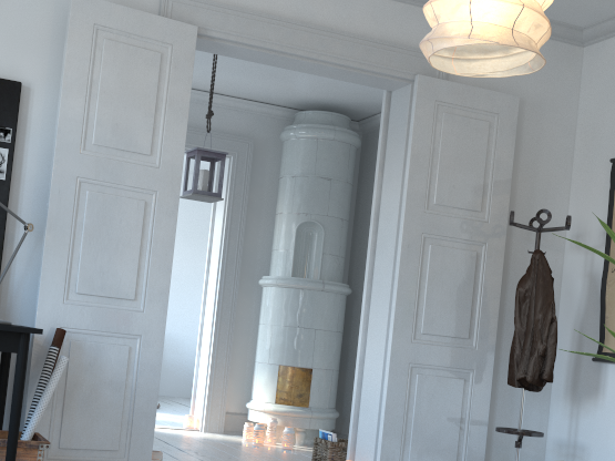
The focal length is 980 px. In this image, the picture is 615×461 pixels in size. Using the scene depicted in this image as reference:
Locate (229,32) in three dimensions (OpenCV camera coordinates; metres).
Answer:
(-0.40, -1.01, 5.13)

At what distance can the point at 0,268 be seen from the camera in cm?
455

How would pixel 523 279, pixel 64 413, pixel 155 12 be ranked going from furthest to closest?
pixel 523 279
pixel 155 12
pixel 64 413

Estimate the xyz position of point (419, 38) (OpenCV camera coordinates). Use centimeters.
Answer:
(62, -106, 563)

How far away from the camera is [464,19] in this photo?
8.41ft

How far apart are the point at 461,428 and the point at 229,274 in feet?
10.5

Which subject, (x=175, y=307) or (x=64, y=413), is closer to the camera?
(x=64, y=413)

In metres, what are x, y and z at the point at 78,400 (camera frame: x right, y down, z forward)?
(-1.09, 0.81, 4.58)

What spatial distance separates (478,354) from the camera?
556cm

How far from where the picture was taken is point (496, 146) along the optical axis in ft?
18.7

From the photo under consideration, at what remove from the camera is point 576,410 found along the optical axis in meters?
5.63

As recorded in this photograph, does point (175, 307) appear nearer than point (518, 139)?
No

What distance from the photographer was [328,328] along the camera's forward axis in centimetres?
794

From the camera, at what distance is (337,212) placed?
8104 mm

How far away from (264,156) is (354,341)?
1.77 meters

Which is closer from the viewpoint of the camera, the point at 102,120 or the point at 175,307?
the point at 102,120

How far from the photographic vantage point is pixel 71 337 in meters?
4.58

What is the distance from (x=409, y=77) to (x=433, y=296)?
122cm

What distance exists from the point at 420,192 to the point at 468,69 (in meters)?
2.67

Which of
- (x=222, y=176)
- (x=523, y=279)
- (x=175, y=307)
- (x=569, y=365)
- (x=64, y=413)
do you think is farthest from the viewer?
(x=175, y=307)

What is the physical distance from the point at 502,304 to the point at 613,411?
0.85 meters

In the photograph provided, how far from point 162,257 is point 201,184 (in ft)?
5.52

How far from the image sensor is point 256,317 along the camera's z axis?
8362mm
